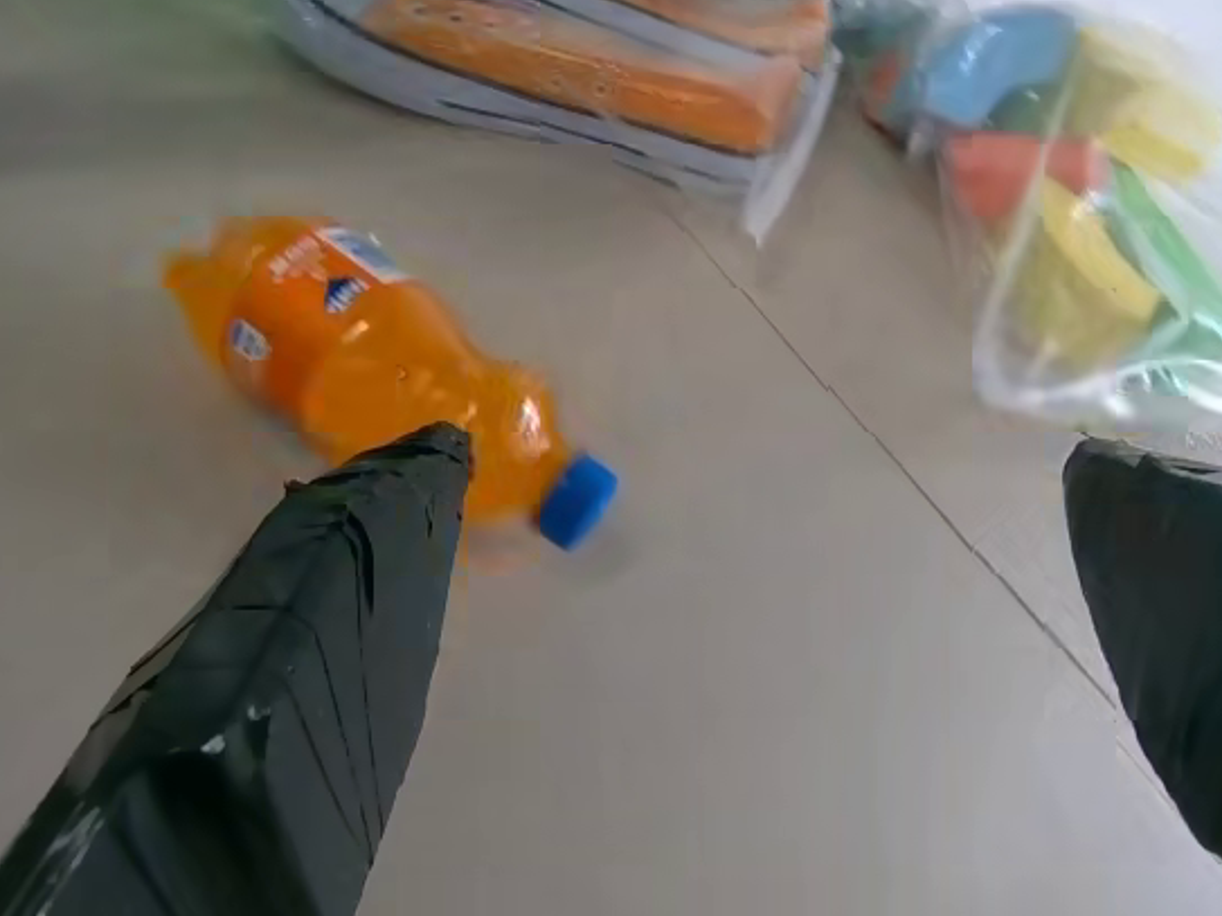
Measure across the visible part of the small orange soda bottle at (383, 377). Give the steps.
True size ≈ 15.0 cm
Edge pixels: (217, 236), (577, 542)
Size in the image = √((577 − 217)² + (542 − 236)²) = 472 px
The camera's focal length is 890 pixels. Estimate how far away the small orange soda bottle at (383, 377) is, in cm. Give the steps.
Distance from the camera = focal length × true size / size in the image = 890 × 15.0 / 472 = 28.3 cm
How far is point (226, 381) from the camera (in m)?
0.293
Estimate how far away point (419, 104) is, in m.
0.426
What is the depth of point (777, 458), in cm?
35.3
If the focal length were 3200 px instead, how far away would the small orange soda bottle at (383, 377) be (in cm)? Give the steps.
Distance from the camera = focal length × true size / size in the image = 3200 × 15.0 / 472 = 101.7 cm
